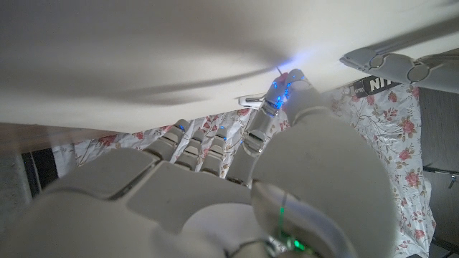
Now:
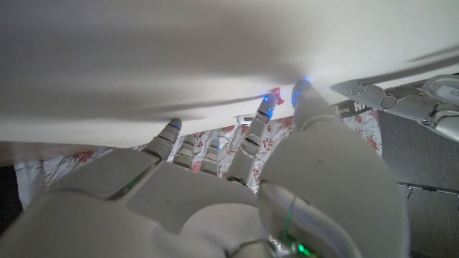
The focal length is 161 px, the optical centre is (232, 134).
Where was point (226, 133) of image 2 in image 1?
[241, 117]
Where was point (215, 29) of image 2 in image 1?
out of view
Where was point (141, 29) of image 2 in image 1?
out of view
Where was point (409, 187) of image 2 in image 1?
[452, 175]
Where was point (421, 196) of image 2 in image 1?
out of view
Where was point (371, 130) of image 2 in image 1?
[409, 109]
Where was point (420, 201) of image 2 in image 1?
out of view
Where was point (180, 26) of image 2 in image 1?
out of view
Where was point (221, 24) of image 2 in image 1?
out of view
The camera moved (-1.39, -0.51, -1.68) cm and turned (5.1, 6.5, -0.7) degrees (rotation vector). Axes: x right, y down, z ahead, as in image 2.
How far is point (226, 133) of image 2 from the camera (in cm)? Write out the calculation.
In image 1: (241, 117)
Lens distortion: small
With the camera's turn undone = (241, 117) rotated by (-5.1, -6.5, 0.7) degrees = (223, 131)
Parallax in x = 223 - 226 = -3 px, too small to triangulate
Estimated depth ~ 66.8 cm
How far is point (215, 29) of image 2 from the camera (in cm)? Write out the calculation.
In image 1: out of view, so can't triangulate
Estimated depth ~ 6.6 cm
